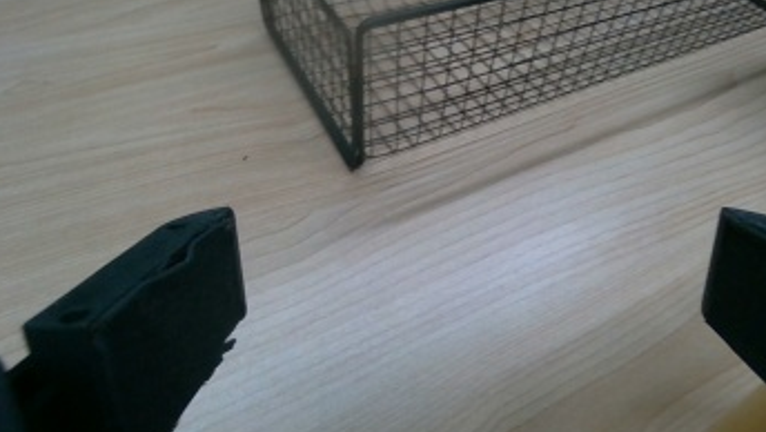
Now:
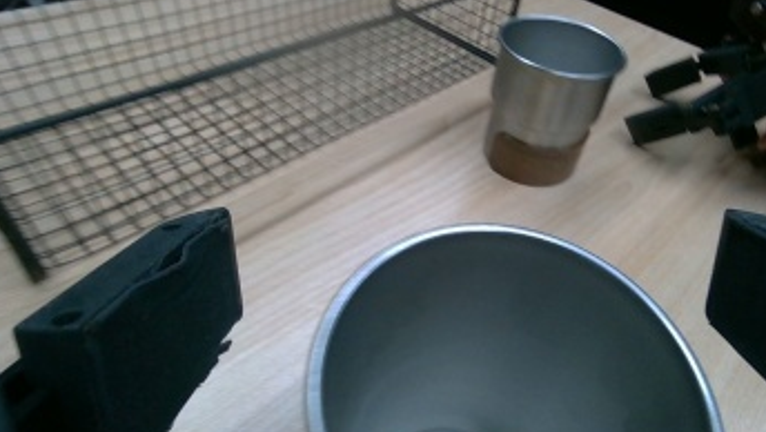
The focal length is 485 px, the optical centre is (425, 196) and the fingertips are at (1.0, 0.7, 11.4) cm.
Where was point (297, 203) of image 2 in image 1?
[582, 138]
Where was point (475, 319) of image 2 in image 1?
out of view
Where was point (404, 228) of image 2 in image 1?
[701, 184]
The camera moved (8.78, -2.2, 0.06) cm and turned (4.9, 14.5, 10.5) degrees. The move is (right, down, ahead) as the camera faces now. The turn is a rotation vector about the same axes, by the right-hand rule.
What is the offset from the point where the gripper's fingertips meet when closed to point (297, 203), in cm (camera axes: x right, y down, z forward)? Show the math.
In image 1: (582, 138)
Lens distortion: small
With the camera's turn undone = (582, 138) rotated by (-4.9, -14.5, -10.5) degrees = (445, 166)
Disparity in x = 445 - 297 = 148 px
Pixels from centre = 445 - 425 = 20 px
Depth = (focal length * move right - pixels from centre * move ahead) / disparity = (485 * 8.78 - 20 * 0.06) / 148 = (4258.3 - 1.2) / 148 = 4257.1 / 148 = 28.8 cm
Right of the camera = (x - centre x) * depth / focal length = (297 - 425) * 28.8 / 485 = -7.6 cm
Down from the camera = (y - centre y) * depth / focal length = (203 - 196) * 28.8 / 485 = 0.4 cm
Offset = (right, down, depth) - fingertips = (-7.6, 0.4, 28.8) - (1.0, 0.7, 11.4) = (-8.6, -0.3, 17.4) cm
Is that point where the fingertips would close? no
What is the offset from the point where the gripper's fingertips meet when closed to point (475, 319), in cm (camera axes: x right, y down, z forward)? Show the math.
In image 1: out of view, so can't triangulate
Depth ~ 15.6 cm
Right of the camera = (x - centre x) * depth / focal length = (475 - 425) * 15.6 / 485 = 1.6 cm
Down from the camera = (y - centre y) * depth / focal length = (319 - 196) * 15.6 / 485 = 4.0 cm
Offset = (right, down, depth) - fingertips = (1.6, 4.0, 15.6) - (1.0, 0.7, 11.4) = (0.6, 3.3, 4.2) cm
Is that point where the fingertips would close? no
